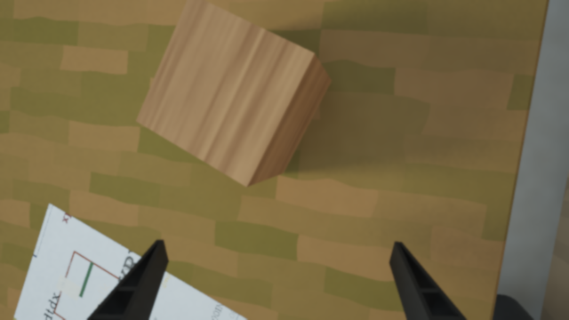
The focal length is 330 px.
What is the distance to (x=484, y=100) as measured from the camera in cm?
17.0

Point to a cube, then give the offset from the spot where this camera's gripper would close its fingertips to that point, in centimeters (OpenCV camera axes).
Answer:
(233, 93), offset (-1.9, -7.0, -1.2)

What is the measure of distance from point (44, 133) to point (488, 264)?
30.0 cm

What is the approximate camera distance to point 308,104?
16.5 cm

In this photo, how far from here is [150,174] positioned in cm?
22.1

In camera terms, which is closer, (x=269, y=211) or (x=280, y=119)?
(x=280, y=119)

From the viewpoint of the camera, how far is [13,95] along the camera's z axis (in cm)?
24.7

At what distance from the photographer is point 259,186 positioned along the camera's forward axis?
7.98 inches

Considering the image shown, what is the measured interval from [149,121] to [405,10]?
0.14m

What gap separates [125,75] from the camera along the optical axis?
22.2 centimetres

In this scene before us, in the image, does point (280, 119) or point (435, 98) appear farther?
point (435, 98)

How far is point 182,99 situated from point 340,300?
14.3 centimetres

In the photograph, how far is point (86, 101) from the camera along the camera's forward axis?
0.23 metres

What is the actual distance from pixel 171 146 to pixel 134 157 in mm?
29

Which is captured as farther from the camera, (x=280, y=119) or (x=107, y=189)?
(x=107, y=189)

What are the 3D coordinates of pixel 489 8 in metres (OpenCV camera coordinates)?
(0.104, -0.077, 0.167)

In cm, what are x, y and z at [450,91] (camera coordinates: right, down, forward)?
(8.7, -3.6, 17.3)

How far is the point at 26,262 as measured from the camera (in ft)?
0.83
